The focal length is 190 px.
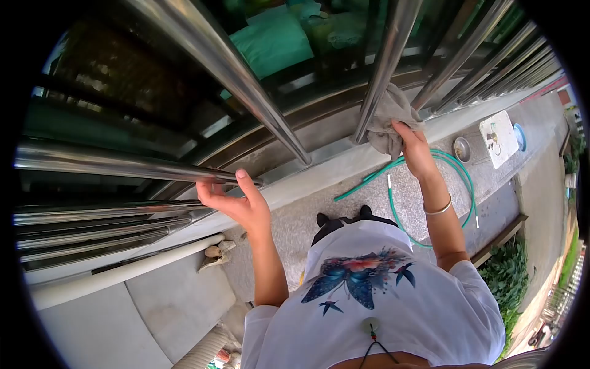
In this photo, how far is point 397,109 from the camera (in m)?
0.25

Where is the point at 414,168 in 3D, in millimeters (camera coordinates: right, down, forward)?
(197, -49, 291)

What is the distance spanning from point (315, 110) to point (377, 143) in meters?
0.17

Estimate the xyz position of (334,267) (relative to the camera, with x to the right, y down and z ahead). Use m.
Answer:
(0.057, 0.128, 0.320)

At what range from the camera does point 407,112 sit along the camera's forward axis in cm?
24.4

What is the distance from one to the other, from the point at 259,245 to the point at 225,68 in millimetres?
288

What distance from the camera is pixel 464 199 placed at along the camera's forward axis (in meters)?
1.26

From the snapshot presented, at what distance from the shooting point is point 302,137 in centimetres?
44.7

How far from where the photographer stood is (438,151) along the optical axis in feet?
4.17

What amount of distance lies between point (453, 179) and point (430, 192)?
4.897ft

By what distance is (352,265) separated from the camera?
31.5 centimetres

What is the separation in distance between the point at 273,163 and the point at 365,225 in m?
0.28

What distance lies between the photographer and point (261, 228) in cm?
30.2

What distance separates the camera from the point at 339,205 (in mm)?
1446

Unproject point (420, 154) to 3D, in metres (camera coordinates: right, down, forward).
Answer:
(0.192, -0.068, 0.263)

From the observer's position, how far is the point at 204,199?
0.25 metres
